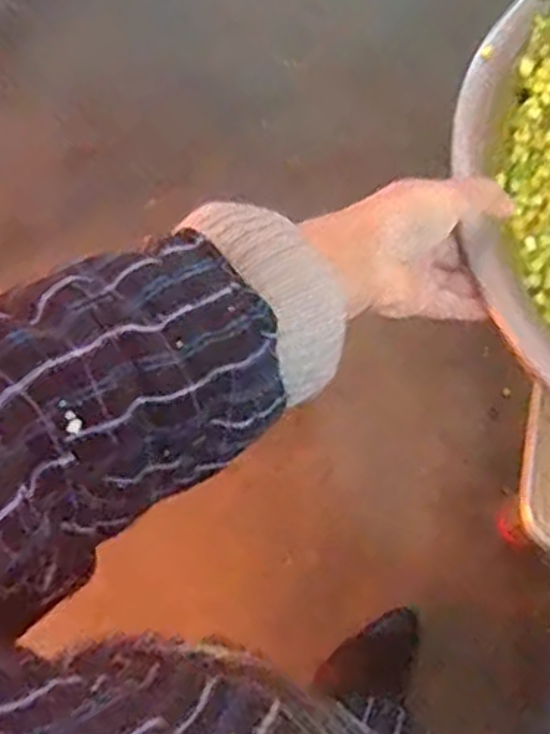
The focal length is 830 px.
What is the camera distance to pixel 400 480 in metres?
1.31

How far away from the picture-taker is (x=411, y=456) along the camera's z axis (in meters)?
1.32

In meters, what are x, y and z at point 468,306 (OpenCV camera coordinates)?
(0.119, -0.037, 0.502)

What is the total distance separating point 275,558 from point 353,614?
0.466 ft

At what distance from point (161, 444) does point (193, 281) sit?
71 mm

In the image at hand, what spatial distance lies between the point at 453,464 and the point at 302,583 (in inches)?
11.68

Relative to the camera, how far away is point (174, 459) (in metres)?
0.36

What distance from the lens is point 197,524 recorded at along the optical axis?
1.27 metres

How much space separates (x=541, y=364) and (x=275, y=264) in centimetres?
20.5

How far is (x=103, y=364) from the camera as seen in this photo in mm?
336

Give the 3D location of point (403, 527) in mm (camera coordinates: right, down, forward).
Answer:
(200, 248, 1284)

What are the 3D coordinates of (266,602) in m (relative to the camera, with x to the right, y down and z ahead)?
(-0.009, 0.342, 1.234)

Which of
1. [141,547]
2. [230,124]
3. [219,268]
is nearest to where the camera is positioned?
[219,268]

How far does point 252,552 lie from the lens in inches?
49.99

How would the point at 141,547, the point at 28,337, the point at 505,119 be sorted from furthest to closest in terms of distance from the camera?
the point at 141,547
the point at 505,119
the point at 28,337

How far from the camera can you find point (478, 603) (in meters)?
1.22

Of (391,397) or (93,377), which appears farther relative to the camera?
(391,397)

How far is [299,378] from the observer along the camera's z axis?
39.7cm

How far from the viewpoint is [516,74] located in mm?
541

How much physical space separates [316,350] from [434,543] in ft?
3.10

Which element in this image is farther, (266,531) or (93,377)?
(266,531)

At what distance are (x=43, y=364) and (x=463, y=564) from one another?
1042 millimetres

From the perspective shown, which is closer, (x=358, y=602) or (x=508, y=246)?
(x=508, y=246)
